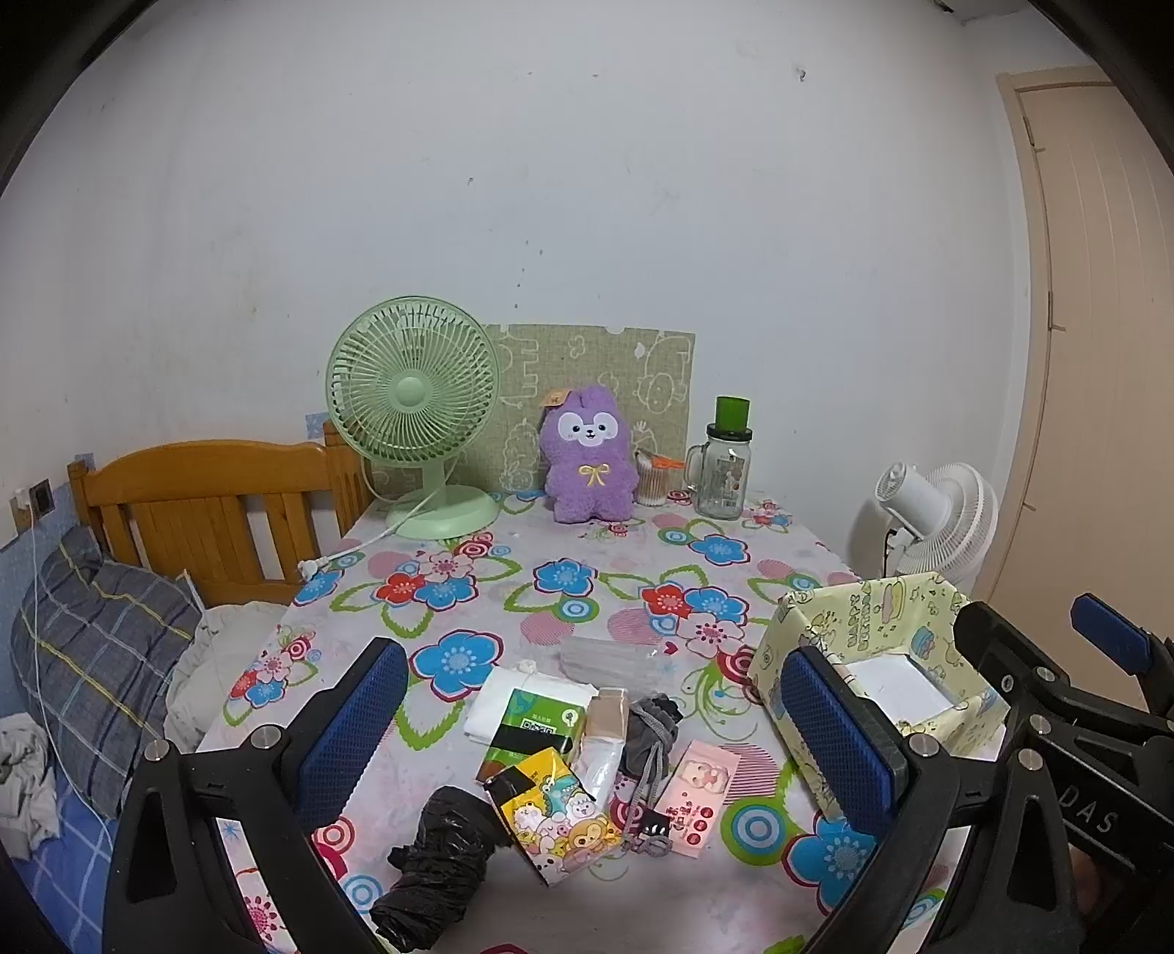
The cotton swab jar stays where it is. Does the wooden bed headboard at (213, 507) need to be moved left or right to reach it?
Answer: right
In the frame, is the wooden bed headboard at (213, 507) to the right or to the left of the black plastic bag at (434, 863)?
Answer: left
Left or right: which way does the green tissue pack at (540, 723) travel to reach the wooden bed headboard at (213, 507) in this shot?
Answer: left
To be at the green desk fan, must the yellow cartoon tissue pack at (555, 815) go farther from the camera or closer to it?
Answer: farther
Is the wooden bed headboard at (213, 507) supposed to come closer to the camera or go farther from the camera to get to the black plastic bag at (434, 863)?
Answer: closer
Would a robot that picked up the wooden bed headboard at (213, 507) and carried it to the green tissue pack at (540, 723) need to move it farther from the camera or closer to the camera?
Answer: closer
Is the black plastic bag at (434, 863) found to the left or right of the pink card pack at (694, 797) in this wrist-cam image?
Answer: left
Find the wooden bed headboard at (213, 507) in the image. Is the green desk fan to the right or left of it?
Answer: right
